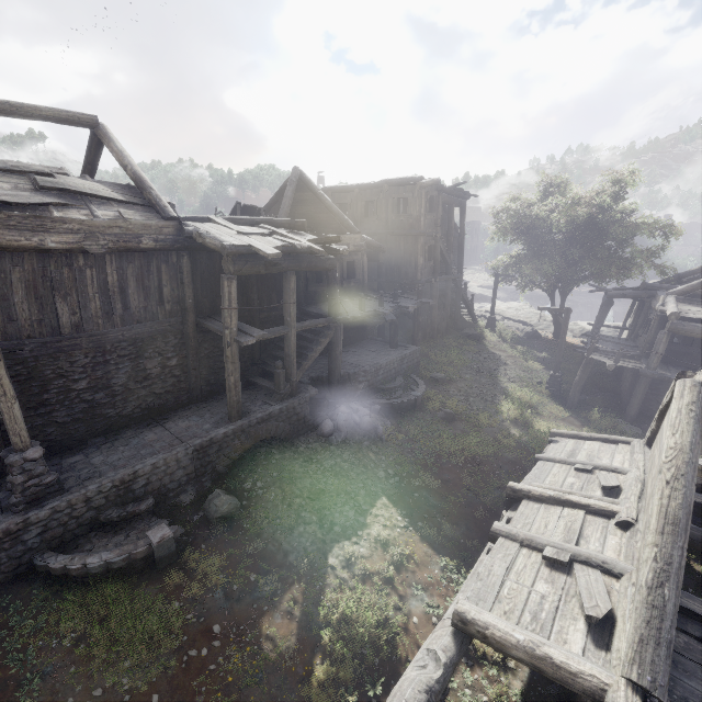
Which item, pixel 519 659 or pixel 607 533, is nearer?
pixel 519 659

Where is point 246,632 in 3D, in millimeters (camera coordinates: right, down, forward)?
(-2074, 5570, 6949)

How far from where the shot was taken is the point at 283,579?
8000mm

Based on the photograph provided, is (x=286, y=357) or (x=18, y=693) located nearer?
(x=18, y=693)

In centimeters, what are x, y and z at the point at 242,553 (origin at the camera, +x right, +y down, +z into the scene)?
(-249, 467, 809)

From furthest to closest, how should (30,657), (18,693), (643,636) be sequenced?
(30,657)
(18,693)
(643,636)

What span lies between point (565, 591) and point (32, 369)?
12.3 metres

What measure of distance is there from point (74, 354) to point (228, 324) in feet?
12.9

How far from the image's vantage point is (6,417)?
695 centimetres

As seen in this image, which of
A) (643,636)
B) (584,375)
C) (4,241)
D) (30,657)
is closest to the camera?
(643,636)

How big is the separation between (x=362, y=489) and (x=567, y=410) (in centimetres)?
1251

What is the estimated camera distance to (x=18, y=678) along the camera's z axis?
229 inches

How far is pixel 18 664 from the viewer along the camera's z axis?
5969 millimetres

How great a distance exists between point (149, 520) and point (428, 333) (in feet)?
62.2

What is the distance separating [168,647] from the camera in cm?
645

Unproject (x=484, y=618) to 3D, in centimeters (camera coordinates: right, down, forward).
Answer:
(209, 418, 549)

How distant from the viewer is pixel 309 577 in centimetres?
815

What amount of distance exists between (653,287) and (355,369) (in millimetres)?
19114

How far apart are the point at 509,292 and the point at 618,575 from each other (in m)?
62.4

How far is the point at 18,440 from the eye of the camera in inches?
282

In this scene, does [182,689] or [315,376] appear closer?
[182,689]

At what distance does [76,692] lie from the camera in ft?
18.9

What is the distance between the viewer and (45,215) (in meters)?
8.23
